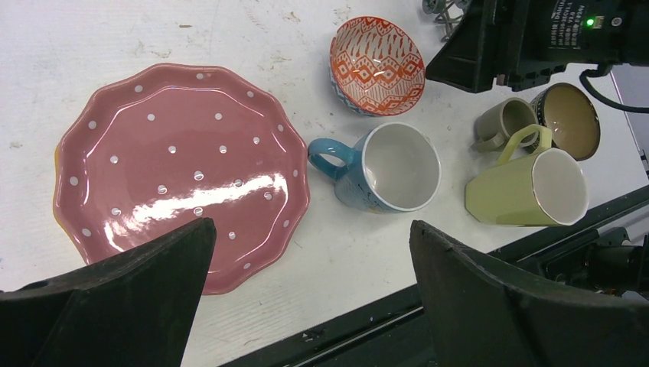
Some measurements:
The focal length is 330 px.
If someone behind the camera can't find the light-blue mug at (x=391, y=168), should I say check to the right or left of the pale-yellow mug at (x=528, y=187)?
left
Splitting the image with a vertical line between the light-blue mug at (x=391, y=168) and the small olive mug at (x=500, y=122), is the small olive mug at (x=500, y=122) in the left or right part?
right
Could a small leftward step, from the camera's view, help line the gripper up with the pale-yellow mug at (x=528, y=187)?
no
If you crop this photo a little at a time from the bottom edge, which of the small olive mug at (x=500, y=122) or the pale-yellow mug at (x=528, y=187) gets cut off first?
the pale-yellow mug
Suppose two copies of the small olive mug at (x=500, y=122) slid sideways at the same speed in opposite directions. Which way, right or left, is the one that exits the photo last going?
left
